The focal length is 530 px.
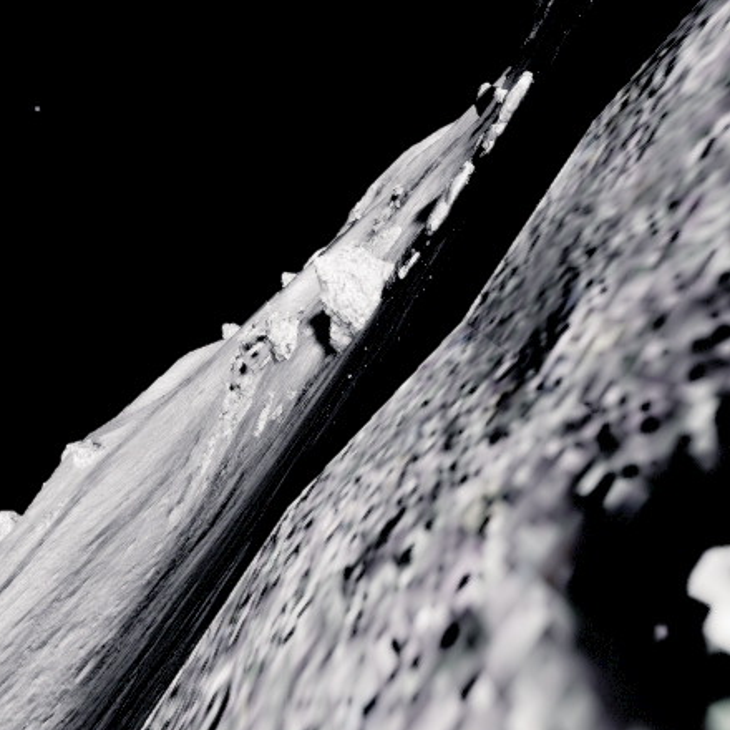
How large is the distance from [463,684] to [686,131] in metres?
0.78

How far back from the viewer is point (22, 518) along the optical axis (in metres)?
69.1

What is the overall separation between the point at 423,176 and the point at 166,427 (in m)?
32.8

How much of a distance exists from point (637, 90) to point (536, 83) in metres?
10.5

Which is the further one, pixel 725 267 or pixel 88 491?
pixel 88 491

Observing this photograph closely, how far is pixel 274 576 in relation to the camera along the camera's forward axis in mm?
1039

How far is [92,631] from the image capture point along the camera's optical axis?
84.6ft

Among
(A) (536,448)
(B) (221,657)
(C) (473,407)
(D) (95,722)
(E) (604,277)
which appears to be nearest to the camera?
(A) (536,448)

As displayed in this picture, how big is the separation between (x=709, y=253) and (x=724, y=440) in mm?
239

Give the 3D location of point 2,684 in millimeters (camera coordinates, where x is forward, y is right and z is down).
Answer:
(29605, -17776, 15678)

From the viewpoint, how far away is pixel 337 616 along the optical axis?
29.4 inches

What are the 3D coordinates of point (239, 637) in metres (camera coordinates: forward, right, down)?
(1.01, -0.22, 0.48)

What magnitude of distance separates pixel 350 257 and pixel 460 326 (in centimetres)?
1768

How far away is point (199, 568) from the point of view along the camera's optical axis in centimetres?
1568

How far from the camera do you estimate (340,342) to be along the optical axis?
62.8ft

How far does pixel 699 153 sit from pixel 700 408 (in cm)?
43

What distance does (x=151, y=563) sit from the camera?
87.9ft

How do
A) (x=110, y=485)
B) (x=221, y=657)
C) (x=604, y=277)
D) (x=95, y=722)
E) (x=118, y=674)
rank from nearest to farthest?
1. (x=604, y=277)
2. (x=221, y=657)
3. (x=95, y=722)
4. (x=118, y=674)
5. (x=110, y=485)

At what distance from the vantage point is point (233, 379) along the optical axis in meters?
34.7

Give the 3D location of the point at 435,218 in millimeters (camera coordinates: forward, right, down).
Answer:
(11893, 1662, -3410)

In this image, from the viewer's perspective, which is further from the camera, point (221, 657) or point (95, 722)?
point (95, 722)

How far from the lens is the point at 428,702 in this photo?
1.67ft

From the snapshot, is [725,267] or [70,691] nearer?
[725,267]
